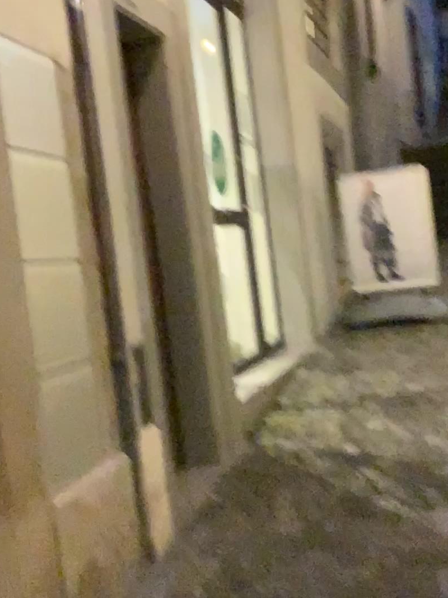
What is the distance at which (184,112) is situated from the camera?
12.8 feet

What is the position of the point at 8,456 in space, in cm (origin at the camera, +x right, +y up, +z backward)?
(-54, -39, -224)

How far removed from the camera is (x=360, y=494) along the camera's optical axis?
11.3 feet

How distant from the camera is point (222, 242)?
4.53m

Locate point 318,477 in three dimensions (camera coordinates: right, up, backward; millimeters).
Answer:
(380, -715, -3614)

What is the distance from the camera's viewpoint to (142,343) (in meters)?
3.16

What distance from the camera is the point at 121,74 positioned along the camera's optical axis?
3869 mm

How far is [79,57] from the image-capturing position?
9.56 feet

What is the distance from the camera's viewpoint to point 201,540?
3168 mm

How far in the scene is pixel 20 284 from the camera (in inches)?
93.5

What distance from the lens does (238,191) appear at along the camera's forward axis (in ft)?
15.9

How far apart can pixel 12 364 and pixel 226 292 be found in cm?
236

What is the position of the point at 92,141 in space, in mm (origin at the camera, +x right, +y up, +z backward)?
(-439, 523, -2953)
